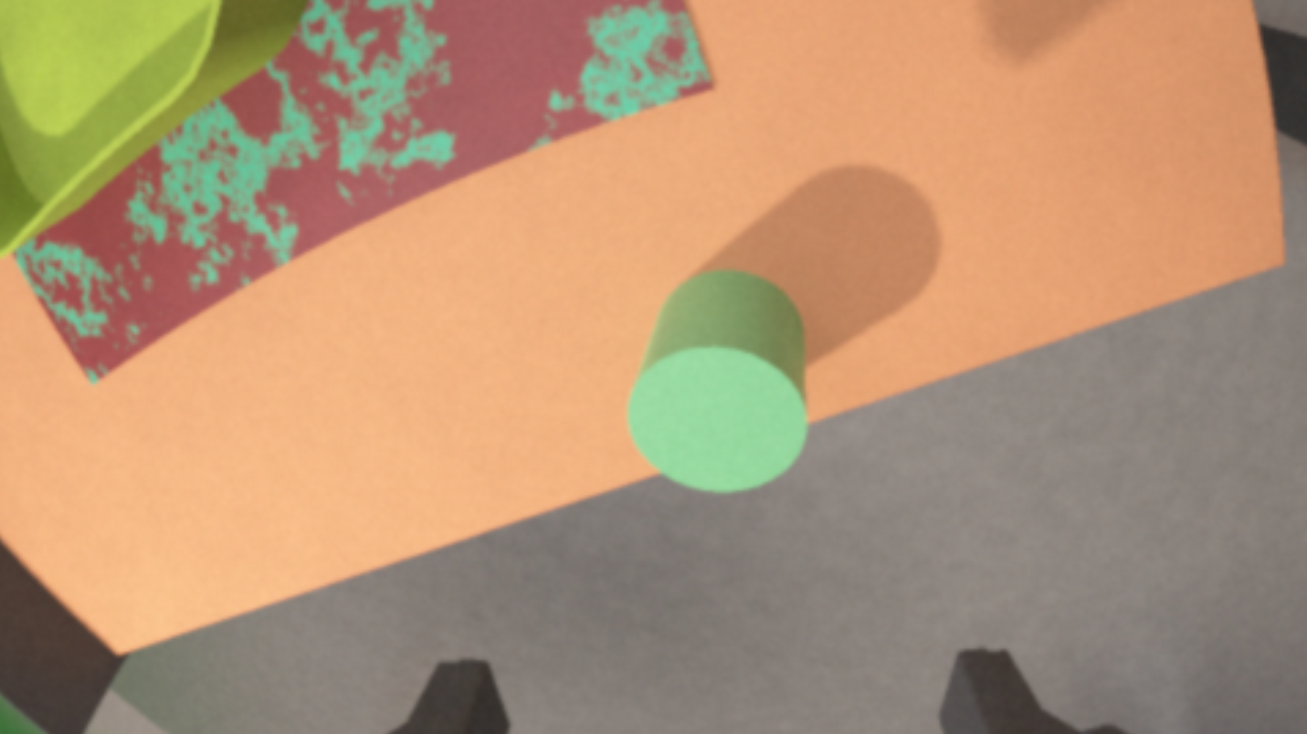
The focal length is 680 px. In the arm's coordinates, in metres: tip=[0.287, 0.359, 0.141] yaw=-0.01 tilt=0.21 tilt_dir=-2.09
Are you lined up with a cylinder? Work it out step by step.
Cylinder: at (722, 384)
Going straight down, the gripper lands at: (748, 433)
Offset right in the picture ≈ -0.007 m
Offset up in the picture ≈ 0.017 m
Picture right, in the arm's axes = (cos(yaw), sin(yaw)) = (cos(-0.01), sin(-0.01)) = (1.000, -0.010)
Picture up, in the arm's axes = (-sin(yaw), cos(yaw)) = (0.010, 1.000)
Move = offset right × picture right + offset up × picture up = -0.007 × (1.000, -0.010) + 0.017 × (0.010, 1.000) = (-0.007, 0.017) m
Goal = tip + move = (0.287, 0.359) + (-0.007, 0.017) = (0.280, 0.376) m
Length of the move = √((-0.007)² + 0.017²) = 0.018 m
Lined up (within 0.02 m)? 0.018 < 0.02, so yes
